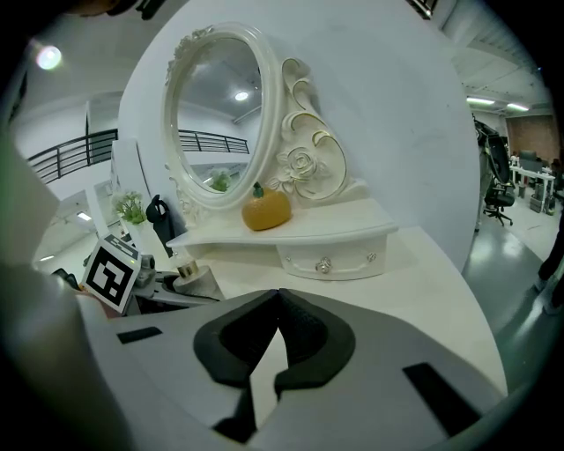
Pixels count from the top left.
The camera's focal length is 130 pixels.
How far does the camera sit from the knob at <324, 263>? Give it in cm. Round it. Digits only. 18
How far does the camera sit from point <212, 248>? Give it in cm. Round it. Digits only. 49
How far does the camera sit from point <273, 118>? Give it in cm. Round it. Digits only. 23
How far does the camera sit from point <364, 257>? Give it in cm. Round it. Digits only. 16
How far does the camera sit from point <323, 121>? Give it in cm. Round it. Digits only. 21
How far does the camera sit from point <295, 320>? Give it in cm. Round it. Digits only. 8
